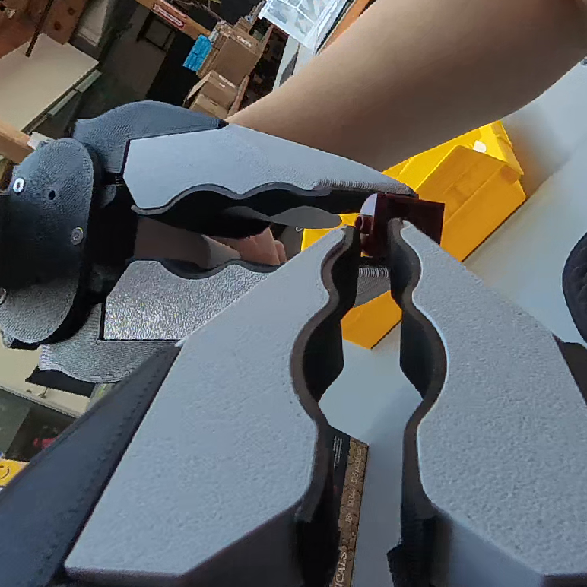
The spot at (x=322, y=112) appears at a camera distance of 303 mm.
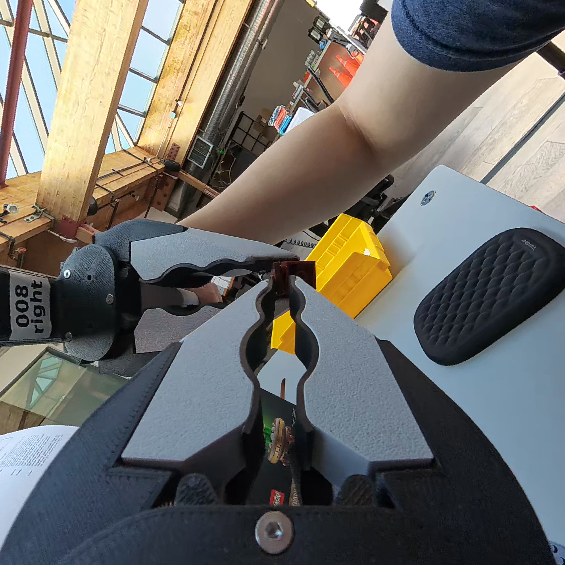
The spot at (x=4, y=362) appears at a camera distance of 3967 mm.
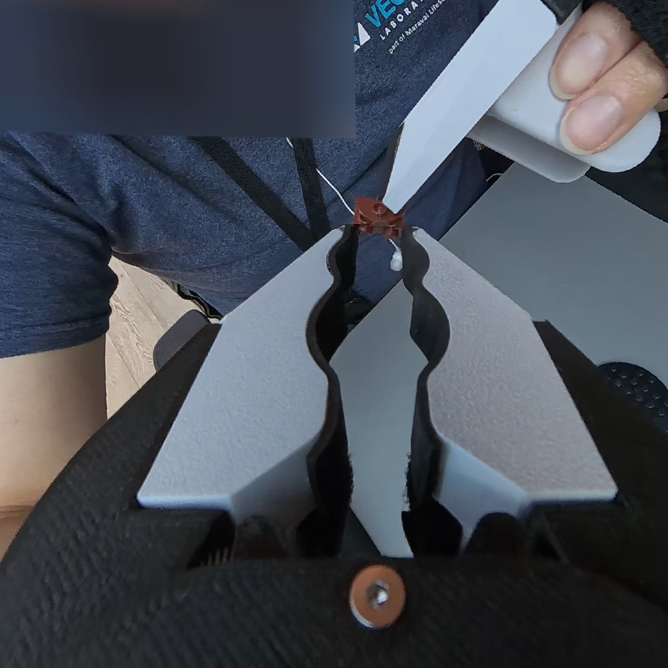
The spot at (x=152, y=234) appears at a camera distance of 343 mm.
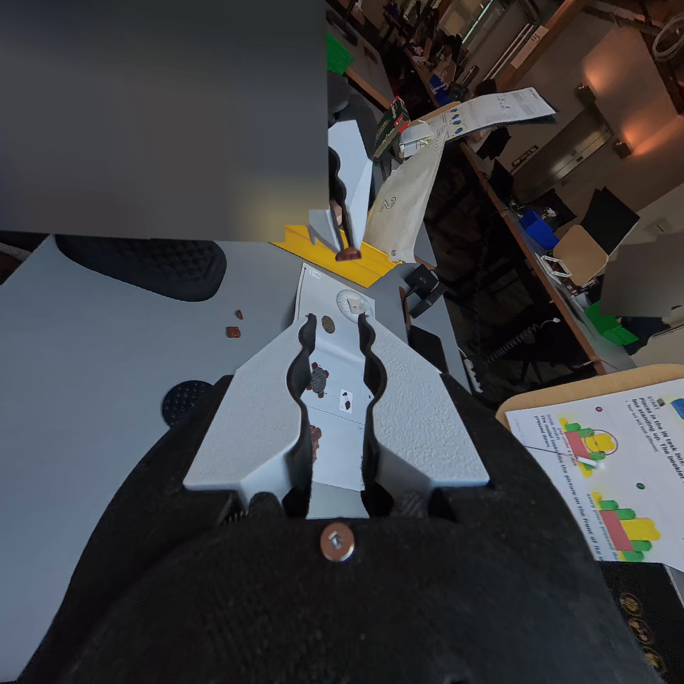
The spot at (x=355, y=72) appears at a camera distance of 1439 mm.
